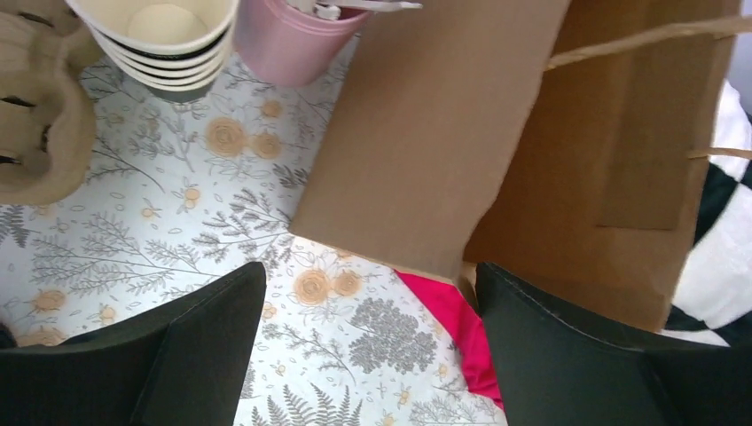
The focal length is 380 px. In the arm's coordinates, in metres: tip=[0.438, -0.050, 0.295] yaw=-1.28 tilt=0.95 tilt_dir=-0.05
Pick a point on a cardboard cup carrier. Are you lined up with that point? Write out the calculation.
Cardboard cup carrier: at (35, 116)
Going straight down, the gripper lands at: (262, 234)
Error right in the image ≈ -0.176 m
Error up in the image ≈ 0.095 m
Image right, in the arm's axes = (cos(yaw), sin(yaw)) = (cos(-1.28), sin(-1.28)) = (0.287, -0.958)
Image up, in the arm's axes = (-sin(yaw), cos(yaw)) = (0.958, 0.287)
Move = error right · image right + error up · image up = -0.176 · (0.287, -0.958) + 0.095 · (0.958, 0.287) = (0.040, 0.196) m
New position = tip + move = (0.438, -0.050) + (0.040, 0.196) = (0.478, 0.146) m
Distance to move = √(0.040² + 0.196²) = 0.200 m
Lined up (within 0.02 m)? 0.200 ≥ 0.02, so no
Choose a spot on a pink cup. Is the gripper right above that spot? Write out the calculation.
Pink cup: at (287, 40)
Going straight down, the gripper lands at: (262, 234)
Error right in the image ≈ 0.001 m
Error up in the image ≈ 0.155 m
Image right, in the arm's axes = (cos(yaw), sin(yaw)) = (cos(-1.28), sin(-1.28)) = (0.287, -0.958)
Image up, in the arm's axes = (-sin(yaw), cos(yaw)) = (0.958, 0.287)
Move = error right · image right + error up · image up = 0.001 · (0.287, -0.958) + 0.155 · (0.958, 0.287) = (0.149, 0.044) m
New position = tip + move = (0.438, -0.050) + (0.149, 0.044) = (0.587, -0.006) m
Distance to move = √(0.149² + 0.044²) = 0.155 m
Lined up (within 0.02 m)? 0.155 ≥ 0.02, so no
